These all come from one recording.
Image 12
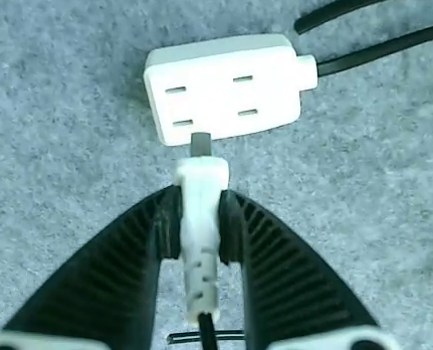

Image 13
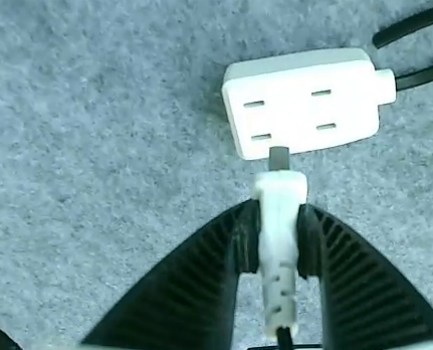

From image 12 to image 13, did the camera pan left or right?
left
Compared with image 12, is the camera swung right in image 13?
no
